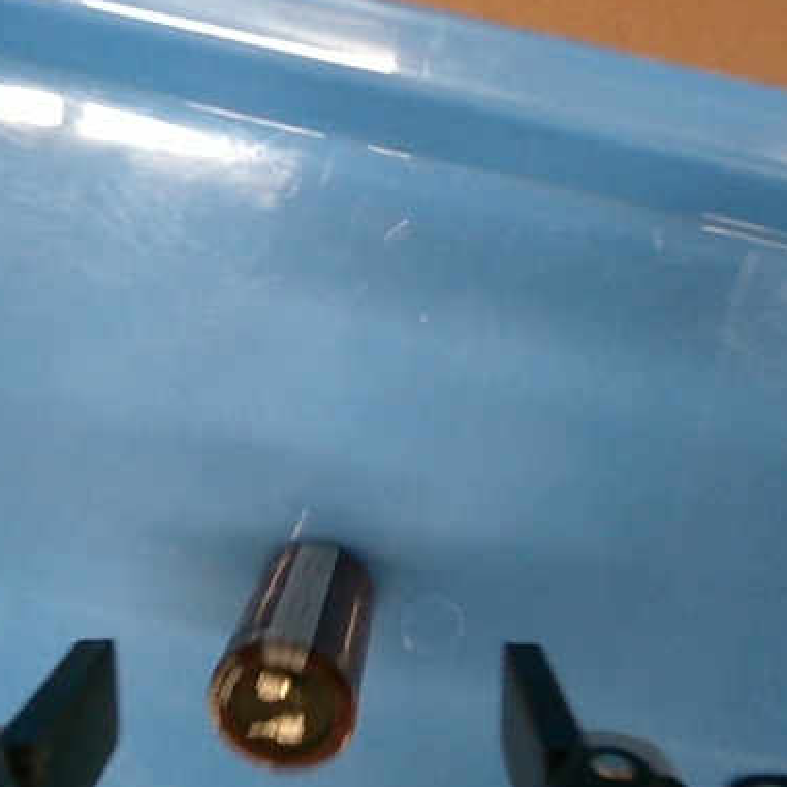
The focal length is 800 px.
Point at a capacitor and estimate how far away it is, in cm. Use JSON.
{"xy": [284, 688], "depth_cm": 15.3}
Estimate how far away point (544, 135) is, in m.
0.142
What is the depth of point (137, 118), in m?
0.172
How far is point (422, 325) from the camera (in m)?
0.178
